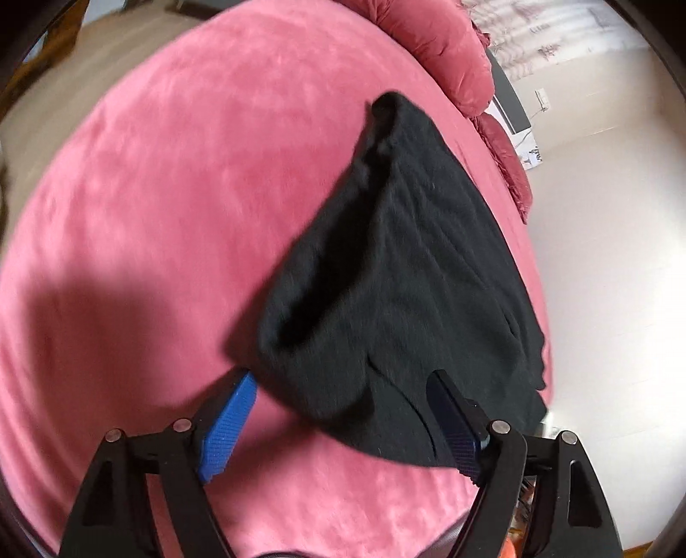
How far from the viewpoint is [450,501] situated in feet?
0.659

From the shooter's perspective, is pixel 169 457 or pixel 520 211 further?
pixel 520 211

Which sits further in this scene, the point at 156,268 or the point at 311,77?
the point at 311,77

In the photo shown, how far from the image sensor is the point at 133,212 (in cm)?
9.1

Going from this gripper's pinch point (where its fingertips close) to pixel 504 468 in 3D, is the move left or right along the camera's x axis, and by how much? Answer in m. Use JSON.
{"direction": "right", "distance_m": 0.046}

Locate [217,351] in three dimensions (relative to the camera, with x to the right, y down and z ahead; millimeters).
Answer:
(-57, 28, 111)

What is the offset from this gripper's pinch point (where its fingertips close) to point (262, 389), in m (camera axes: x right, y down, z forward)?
(-0.037, 0.013, -0.013)

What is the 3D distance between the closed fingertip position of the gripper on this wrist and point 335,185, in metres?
0.122

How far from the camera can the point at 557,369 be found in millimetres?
1485

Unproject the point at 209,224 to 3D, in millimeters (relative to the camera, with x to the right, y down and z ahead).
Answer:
(-65, -34, 117)

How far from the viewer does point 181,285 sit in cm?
10.5

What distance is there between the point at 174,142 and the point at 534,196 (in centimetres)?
275.3

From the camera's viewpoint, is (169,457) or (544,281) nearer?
(169,457)

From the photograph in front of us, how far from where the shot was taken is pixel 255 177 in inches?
5.43

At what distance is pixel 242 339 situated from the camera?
4.72 inches

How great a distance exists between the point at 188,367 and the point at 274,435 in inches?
2.11

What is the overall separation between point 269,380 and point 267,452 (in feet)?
0.125

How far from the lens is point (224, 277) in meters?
0.118

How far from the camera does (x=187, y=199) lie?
110 mm

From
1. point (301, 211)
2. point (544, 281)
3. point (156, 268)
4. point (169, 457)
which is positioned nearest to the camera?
point (169, 457)

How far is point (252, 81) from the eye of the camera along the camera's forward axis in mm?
150

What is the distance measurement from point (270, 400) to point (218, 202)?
105mm

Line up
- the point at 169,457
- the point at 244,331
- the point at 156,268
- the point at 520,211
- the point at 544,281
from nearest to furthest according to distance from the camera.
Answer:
1. the point at 169,457
2. the point at 156,268
3. the point at 244,331
4. the point at 520,211
5. the point at 544,281

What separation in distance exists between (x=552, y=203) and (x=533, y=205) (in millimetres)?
207

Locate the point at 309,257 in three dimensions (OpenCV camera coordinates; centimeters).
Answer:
(-1.7, -2.0, 14.6)

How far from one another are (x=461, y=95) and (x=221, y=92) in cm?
102.1

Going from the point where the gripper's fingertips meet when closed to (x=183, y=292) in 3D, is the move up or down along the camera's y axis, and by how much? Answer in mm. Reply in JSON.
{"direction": "up", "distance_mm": 35}
